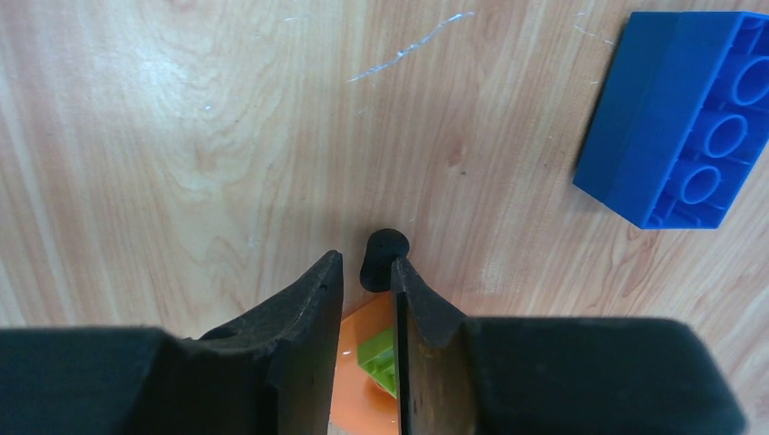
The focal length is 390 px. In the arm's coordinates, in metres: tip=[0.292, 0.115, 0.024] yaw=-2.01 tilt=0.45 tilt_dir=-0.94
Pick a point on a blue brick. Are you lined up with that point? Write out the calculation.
Blue brick: at (679, 127)
Going straight down, the gripper lands at: (360, 249)
Offset right in the image: about 0.089 m
Offset up in the image: about 0.054 m
Image right, in the arm's axes = (cos(yaw), sin(yaw)) = (cos(-2.01), sin(-2.01)) = (-0.425, -0.905)
Image up, in the arm's axes = (-sin(yaw), cos(yaw)) = (0.905, -0.425)
Move = offset right * image right + offset up * image up = 0.089 * (-0.425, -0.905) + 0.054 * (0.905, -0.425) = (0.011, -0.103) m
Goal = tip + move = (0.292, 0.115) + (0.011, -0.103) = (0.303, 0.012) m
Length of the move = sqrt(0.011^2 + (-0.103)^2) = 0.104 m
Lined up (within 0.02 m)? 0.104 >= 0.02, so no
